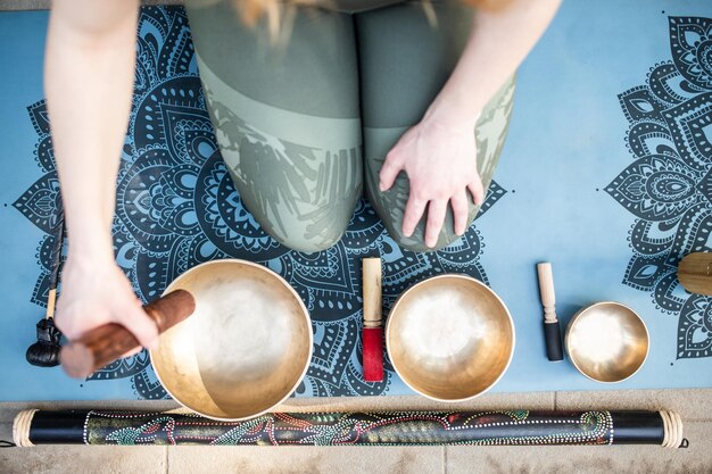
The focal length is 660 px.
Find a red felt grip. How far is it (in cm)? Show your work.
Pixel: (373, 354)
Edge pixels: (372, 327), (373, 381)
Span in pixels = sqrt((373 - 372)^2 + (381 - 327)^2) = 54 px
True span: about 8.6 cm
Depth = focal length * true span / span in pixels = 660 * 8.6 / 54 = 105.1 cm
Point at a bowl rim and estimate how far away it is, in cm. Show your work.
Pixel: (303, 312)
Edge pixels: (223, 421), (263, 265)
Span in pixels = sqrt((263 - 223)^2 + (421 - 265)^2) = 161 px
True span: about 24.9 cm
Depth = focal length * true span / span in pixels = 660 * 24.9 / 161 = 102.1 cm
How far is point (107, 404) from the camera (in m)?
1.10
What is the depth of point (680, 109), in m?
1.13
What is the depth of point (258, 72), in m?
0.86
